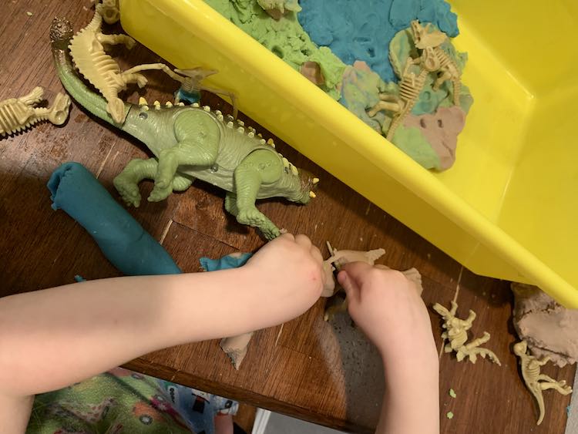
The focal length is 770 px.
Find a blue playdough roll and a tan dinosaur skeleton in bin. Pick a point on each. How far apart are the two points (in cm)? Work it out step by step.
Blue playdough roll: pixel (108, 223), depth: about 57.9 cm
Tan dinosaur skeleton in bin: pixel (418, 82), depth: about 74.4 cm
Difference across the image: about 29.4 cm
Depth difference = 74.4 - 57.9 = 16.5 cm
Total distance = sqrt(difference across the image^2 + depth difference^2) = sqrt(29.4^2 + 16.5^2) = 33.7 cm
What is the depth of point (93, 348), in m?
0.496
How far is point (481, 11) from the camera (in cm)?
83.6
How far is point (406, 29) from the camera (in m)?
0.794
